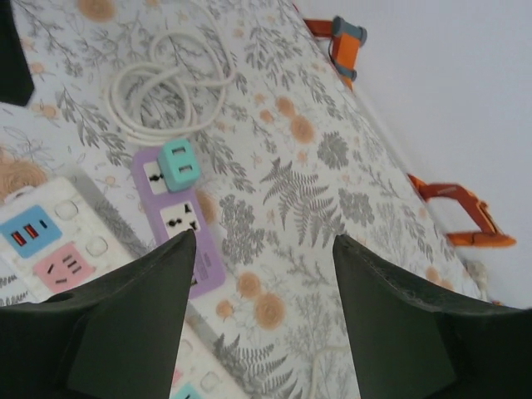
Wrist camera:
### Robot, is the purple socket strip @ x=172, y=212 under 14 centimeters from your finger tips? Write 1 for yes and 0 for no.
0

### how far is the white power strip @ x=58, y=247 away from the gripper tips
22.4 centimeters.

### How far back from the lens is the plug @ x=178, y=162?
30.0 centimeters.

